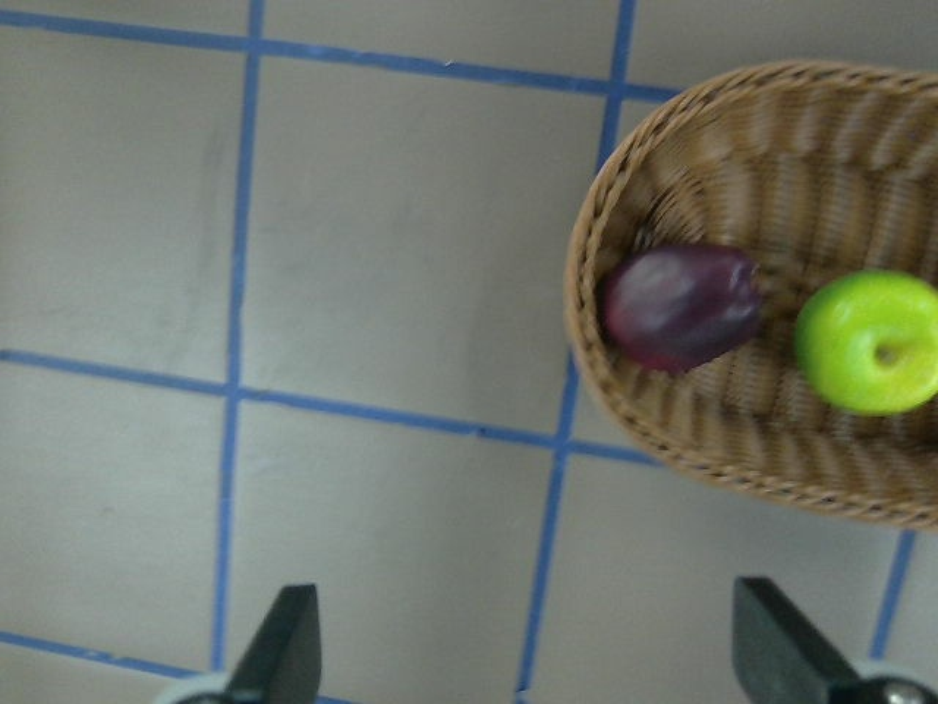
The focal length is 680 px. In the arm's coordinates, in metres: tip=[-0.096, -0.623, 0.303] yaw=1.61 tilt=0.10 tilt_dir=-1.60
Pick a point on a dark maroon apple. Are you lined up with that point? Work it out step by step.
Dark maroon apple: at (679, 304)
Where the gripper would land: (535, 389)
Gap right in the picture ≈ 0.080 m
Gap up in the picture ≈ 0.059 m
Picture right, in the arm's axes = (cos(yaw), sin(yaw)) = (cos(1.61), sin(1.61)) = (-0.039, 0.999)
Picture up, in the arm's axes = (-sin(yaw), cos(yaw)) = (-0.999, -0.039)
Move = gap right × picture right + gap up × picture up = 0.080 × (-0.039, 0.999) + 0.059 × (-0.999, -0.039) = (-0.062, 0.078) m
New position = tip + move = (-0.096, -0.623) + (-0.062, 0.078) = (-0.158, -0.545) m
Length of the move = √((-0.062)² + 0.078²) = 0.100 m
Lined up (within 0.02 m)? 0.100 ≥ 0.02, so no
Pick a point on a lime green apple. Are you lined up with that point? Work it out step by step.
Lime green apple: at (868, 329)
Where the gripper would land: (535, 389)
Gap right in the picture ≈ 0.187 m
Gap up in the picture ≈ 0.043 m
Picture right, in the arm's axes = (cos(yaw), sin(yaw)) = (cos(1.61), sin(1.61)) = (-0.039, 0.999)
Picture up, in the arm's axes = (-sin(yaw), cos(yaw)) = (-0.999, -0.039)
Move = gap right × picture right + gap up × picture up = 0.187 × (-0.039, 0.999) + 0.043 × (-0.999, -0.039) = (-0.050, 0.185) m
New position = tip + move = (-0.096, -0.623) + (-0.050, 0.185) = (-0.146, -0.438) m
Length of the move = √((-0.050)² + 0.185²) = 0.192 m
Lined up (within 0.02 m)? 0.192 ≥ 0.02, so no
